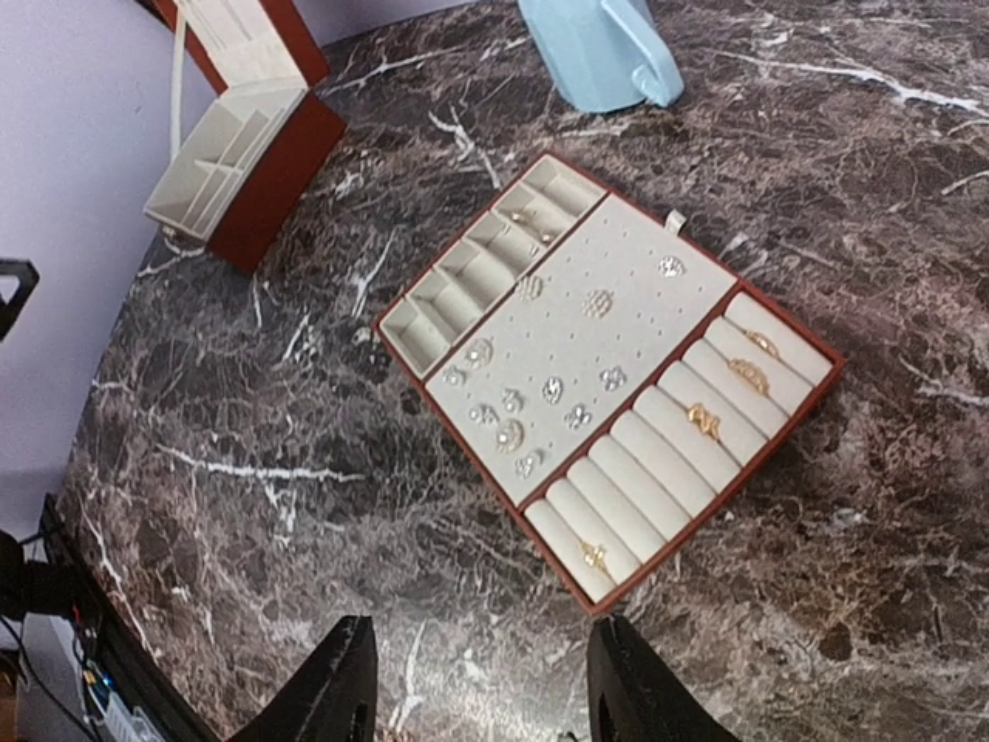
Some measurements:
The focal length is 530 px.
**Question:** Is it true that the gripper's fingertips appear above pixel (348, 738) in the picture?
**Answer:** yes

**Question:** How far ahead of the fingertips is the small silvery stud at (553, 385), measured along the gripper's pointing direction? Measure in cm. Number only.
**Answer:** 16.1

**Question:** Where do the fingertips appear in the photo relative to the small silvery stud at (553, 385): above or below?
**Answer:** below

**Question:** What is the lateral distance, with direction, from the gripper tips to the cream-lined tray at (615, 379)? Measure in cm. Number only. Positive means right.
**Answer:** 6.1

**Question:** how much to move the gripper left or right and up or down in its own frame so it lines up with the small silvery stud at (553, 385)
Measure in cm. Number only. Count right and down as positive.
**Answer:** 3.4, 2.7

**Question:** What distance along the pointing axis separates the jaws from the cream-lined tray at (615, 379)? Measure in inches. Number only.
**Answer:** 5.9

